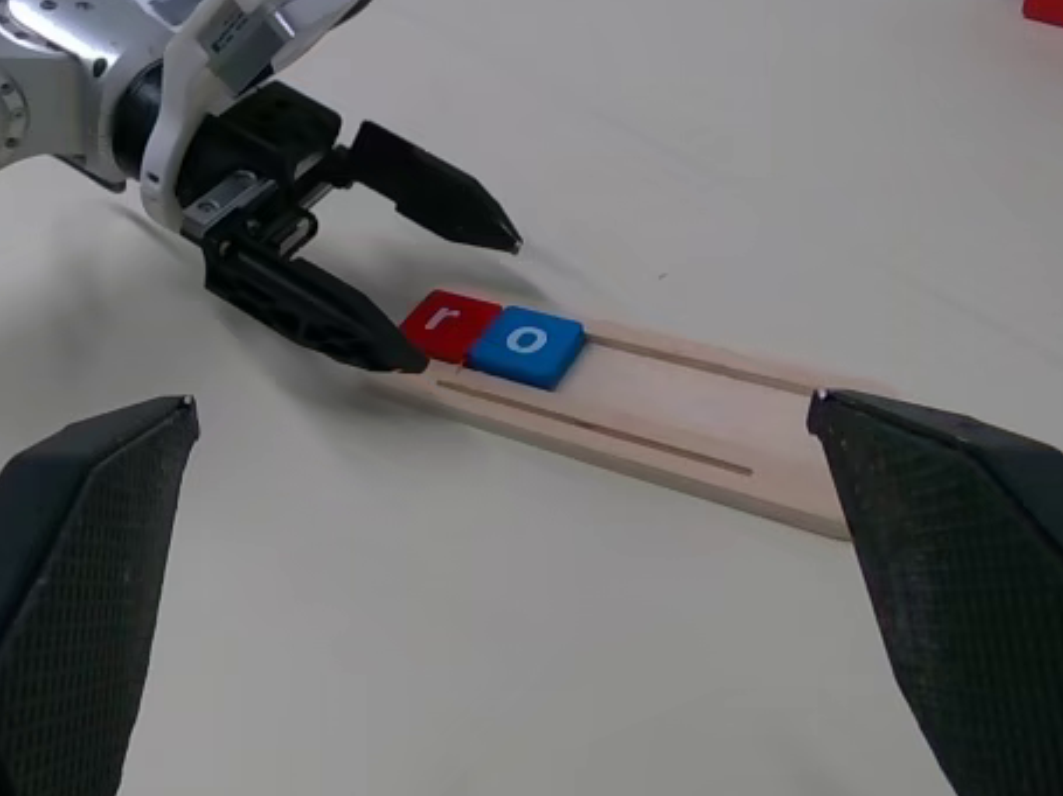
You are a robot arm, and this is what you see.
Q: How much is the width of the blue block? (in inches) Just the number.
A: 1.3
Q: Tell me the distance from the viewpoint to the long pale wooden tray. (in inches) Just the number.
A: 11.6
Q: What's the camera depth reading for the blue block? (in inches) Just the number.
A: 12.4
